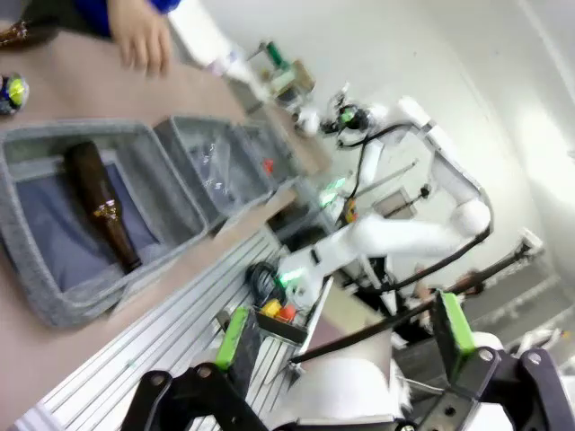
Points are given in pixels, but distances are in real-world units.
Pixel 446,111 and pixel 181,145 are 3.4 m apart.
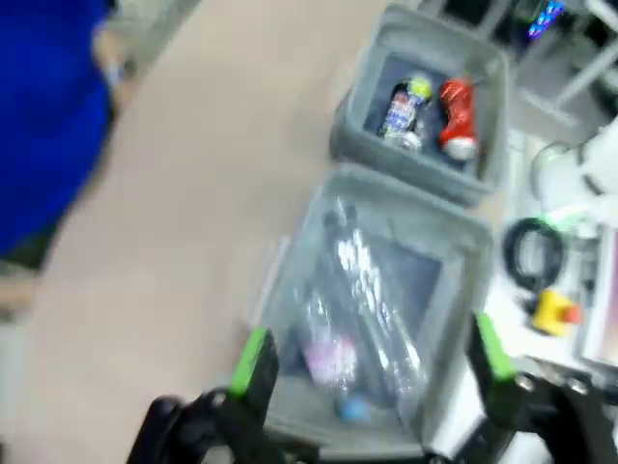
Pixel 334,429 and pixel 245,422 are 0.3 m apart.
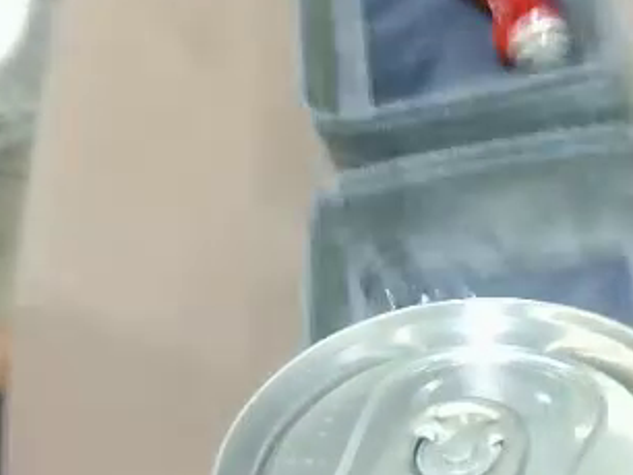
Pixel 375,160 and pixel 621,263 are 0.2 m apart.
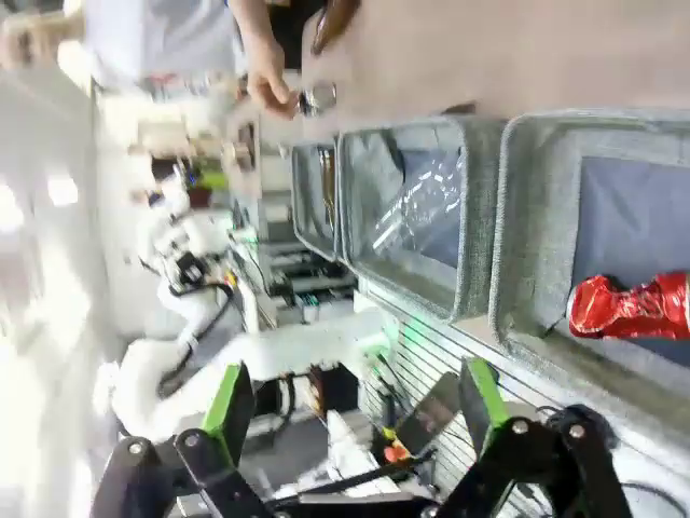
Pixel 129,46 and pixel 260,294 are 1.7 m apart.
